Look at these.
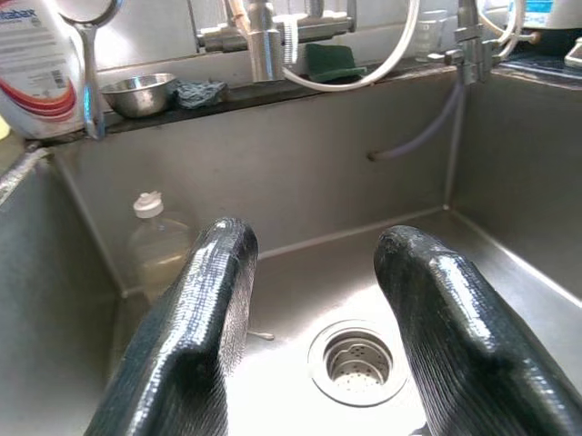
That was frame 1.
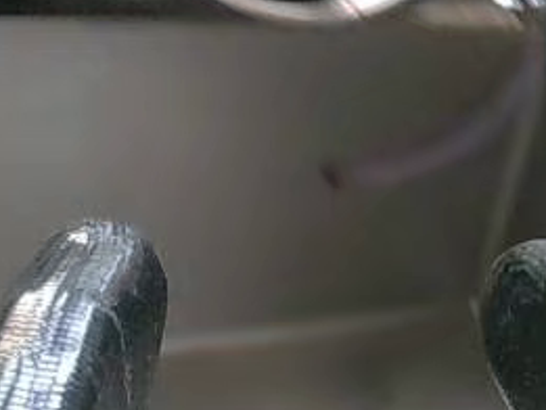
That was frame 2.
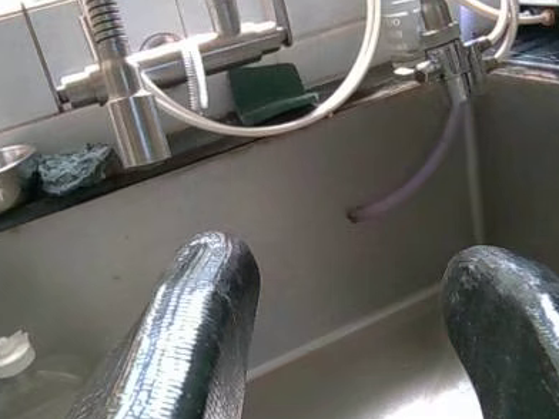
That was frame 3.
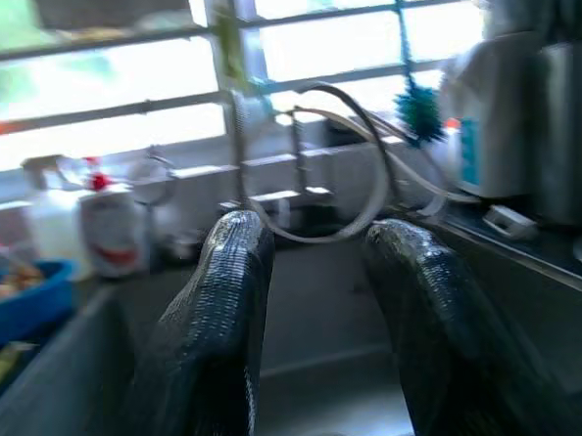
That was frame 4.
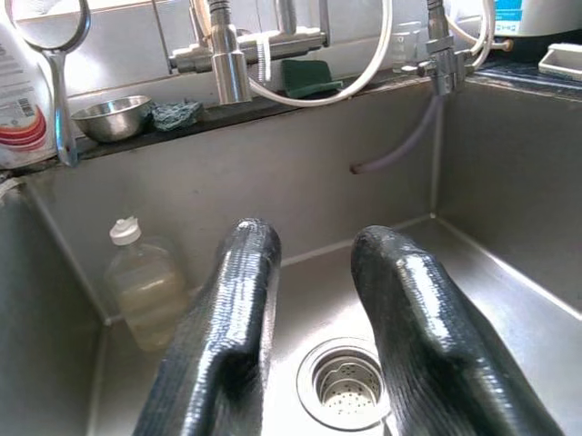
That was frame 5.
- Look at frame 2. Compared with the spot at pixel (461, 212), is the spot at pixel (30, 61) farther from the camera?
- No
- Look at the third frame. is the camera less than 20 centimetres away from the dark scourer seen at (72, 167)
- No
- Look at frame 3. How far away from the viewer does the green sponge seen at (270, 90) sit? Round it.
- Depth: 51 centimetres.
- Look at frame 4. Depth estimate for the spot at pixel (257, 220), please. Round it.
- Its depth is about 10 centimetres.
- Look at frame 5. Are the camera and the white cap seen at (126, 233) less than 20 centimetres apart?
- No
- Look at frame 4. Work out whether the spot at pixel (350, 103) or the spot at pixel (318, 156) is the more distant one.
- The spot at pixel (318, 156) is the farther one.
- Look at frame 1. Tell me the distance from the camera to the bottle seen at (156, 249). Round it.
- 40 centimetres.
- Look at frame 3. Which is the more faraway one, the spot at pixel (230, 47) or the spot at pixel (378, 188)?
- The spot at pixel (378, 188), it's more distant.
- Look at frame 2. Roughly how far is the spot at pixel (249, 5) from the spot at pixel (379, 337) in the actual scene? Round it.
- Roughly 27 centimetres.
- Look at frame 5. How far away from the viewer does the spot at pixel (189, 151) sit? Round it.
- Maybe 43 centimetres.
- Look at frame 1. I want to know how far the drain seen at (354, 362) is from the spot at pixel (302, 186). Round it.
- roughly 24 centimetres
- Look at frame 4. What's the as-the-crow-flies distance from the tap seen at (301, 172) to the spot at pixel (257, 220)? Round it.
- My estimate is 55 centimetres.
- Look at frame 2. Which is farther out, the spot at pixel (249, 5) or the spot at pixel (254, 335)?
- Probably the spot at pixel (254, 335).
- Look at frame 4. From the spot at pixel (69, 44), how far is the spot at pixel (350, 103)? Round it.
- About 45 centimetres, straight-line.
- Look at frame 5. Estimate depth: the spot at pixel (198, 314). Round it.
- Approximately 6 centimetres.
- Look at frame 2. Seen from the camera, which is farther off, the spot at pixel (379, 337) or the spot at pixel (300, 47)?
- The spot at pixel (379, 337), I'd say.
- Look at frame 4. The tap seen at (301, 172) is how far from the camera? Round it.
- 64 centimetres from the camera.
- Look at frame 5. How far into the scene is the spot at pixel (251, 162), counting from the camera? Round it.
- That's 46 centimetres.
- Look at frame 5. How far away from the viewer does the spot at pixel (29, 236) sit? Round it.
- About 36 centimetres from the camera.
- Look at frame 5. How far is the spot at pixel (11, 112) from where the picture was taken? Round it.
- Approximately 35 centimetres.
